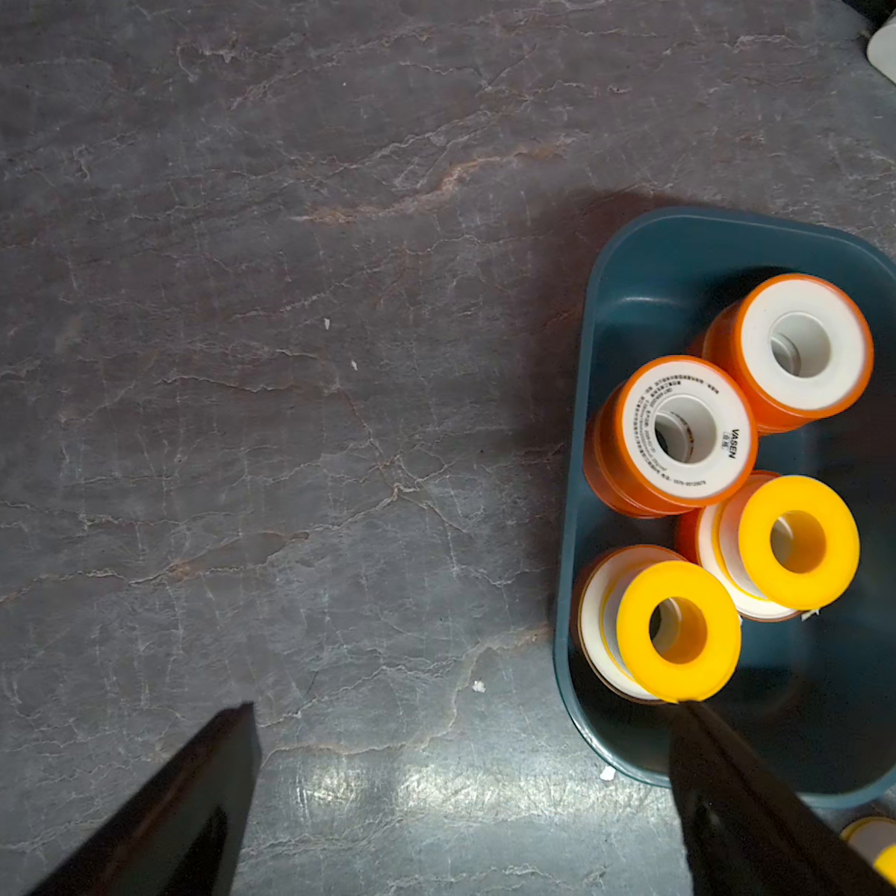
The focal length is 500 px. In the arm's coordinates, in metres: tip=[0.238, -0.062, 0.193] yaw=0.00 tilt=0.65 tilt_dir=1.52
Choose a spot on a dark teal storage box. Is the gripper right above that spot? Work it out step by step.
Dark teal storage box: pixel (850, 698)
Spot straight below the gripper: (448, 605)
Gap right in the picture ≈ 0.194 m
Gap up in the picture ≈ -0.039 m
Picture right, in the arm's axes = (cos(yaw), sin(yaw)) = (cos(0.00), sin(0.00)) = (1.000, 0.000)
Picture up, in the arm's axes = (-sin(yaw), cos(yaw)) = (0.000, 1.000)
Move = gap right × picture right + gap up × picture up = 0.194 × (1.000, 0.000) + (-0.039) × (0.000, 1.000) = (0.194, -0.039) m
Goal = tip + move = (0.238, -0.062) + (0.194, -0.039) = (0.432, -0.101) m
Distance to move = √(0.194² + (-0.039)²) = 0.198 m
Lined up (within 0.02 m)? 0.198 ≥ 0.02, so no
